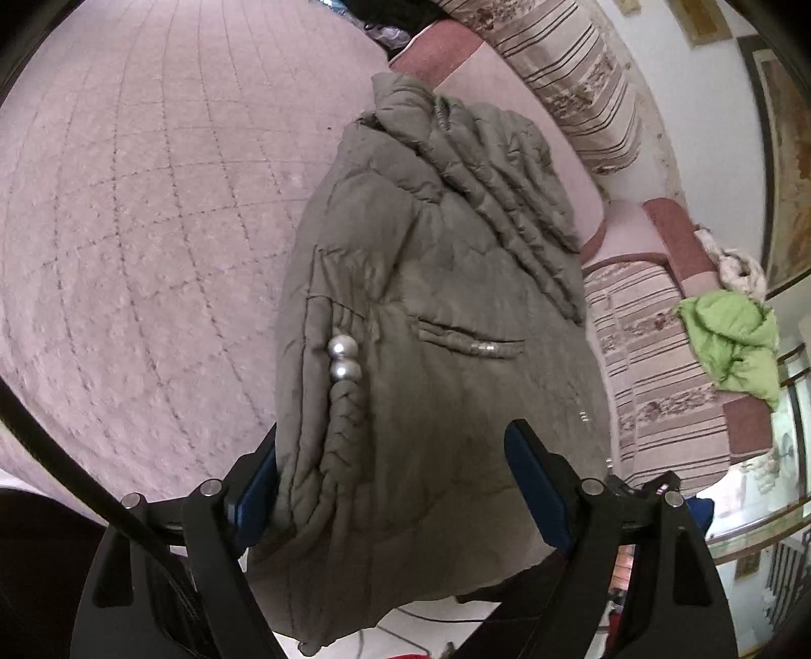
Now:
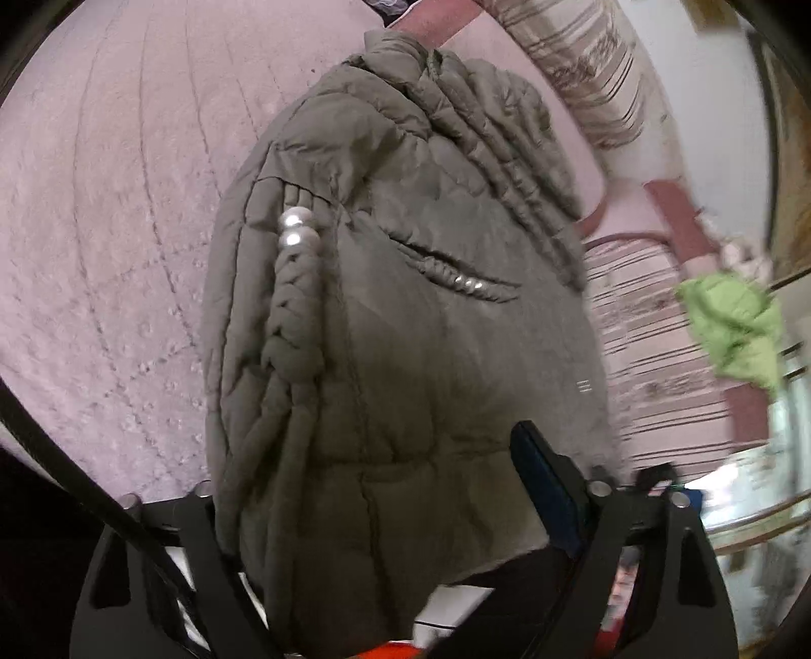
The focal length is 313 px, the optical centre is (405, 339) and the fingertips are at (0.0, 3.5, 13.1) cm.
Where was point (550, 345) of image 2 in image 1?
[554, 386]
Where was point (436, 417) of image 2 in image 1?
[451, 472]
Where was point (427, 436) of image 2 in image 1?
[443, 489]
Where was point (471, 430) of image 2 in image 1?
[482, 476]
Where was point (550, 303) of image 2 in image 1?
[553, 344]
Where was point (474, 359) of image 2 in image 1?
[486, 415]
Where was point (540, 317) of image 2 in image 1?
[544, 361]
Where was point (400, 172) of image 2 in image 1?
[421, 249]
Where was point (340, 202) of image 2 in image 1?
[374, 302]
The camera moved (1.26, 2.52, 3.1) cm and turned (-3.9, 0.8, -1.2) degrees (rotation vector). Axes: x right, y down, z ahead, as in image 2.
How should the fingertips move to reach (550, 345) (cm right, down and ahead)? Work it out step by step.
In image 1: (554, 386)
Lens distortion: too large to triangulate
Depth by eye ~ 27.1 cm
Right of the camera ~ 13.6 cm
Down from the camera ~ 0.6 cm
From the fingertips = (right, down, depth) - fingertips = (13.6, 0.6, 27.1) - (0.0, 3.5, 13.1) = (13.6, -2.9, 14.0) cm
Between the fingers? no
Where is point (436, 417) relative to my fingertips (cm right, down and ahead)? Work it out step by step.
In image 1: (451, 472)
Lens distortion: too large to triangulate
Depth by eye ~ 13.0 cm
Right of the camera = (x - centre x) * depth / focal length = (436 - 405) * 13.0 / 313 = 1.3 cm
Down from the camera = (y - centre y) * depth / focal length = (417 - 339) * 13.0 / 313 = 3.2 cm
From the fingertips = (right, down, depth) - fingertips = (1.3, 3.2, 13.0) - (0.0, 3.5, 13.1) = (1.3, -0.3, -0.1) cm
Between the fingers? yes
